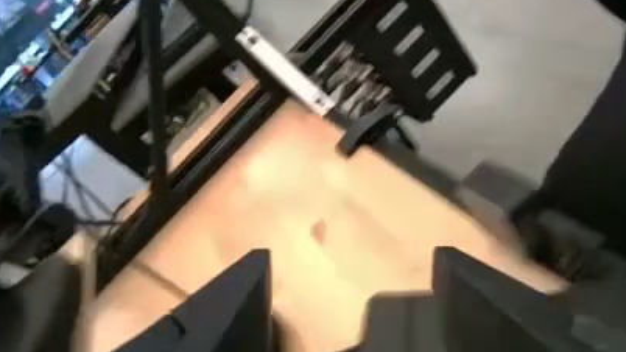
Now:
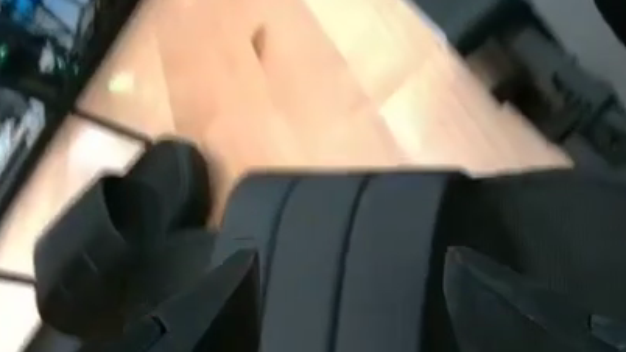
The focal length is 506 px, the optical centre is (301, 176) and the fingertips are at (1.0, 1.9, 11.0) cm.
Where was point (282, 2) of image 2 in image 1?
[337, 205]
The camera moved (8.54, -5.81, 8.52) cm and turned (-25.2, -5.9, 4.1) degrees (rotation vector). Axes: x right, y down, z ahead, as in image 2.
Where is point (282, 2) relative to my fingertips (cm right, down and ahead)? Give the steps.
Same point in image 1: (337, 205)
Lens distortion: small
Without the rotation = (337, 205) rotated by (25.2, 5.9, -4.1) degrees = (389, -34)
Parallax in x = 389 - 282 = 107 px
Pixels from centre = 389 - 301 = 88 px
Depth = (focal length * move right - pixels from centre * move ahead) / parallax = (506 * 8.54 - 88 * 8.52) / 107 = (4321.24 - 749.76) / 107 = 3571.48 / 107 = 33.4 cm
Right of the camera = (x - centre x) * depth / focal length = (282 - 301) * 33.4 / 506 = -1.3 cm
Down from the camera = (y - centre y) * depth / focal length = (2 - 176) * 33.4 / 506 = -11.5 cm
From the fingertips = (right, down, depth) - fingertips = (-1.3, -11.5, 33.4) - (1.0, 1.9, 11.0) = (-2.3, -13.4, 22.4) cm
Between the fingers? no
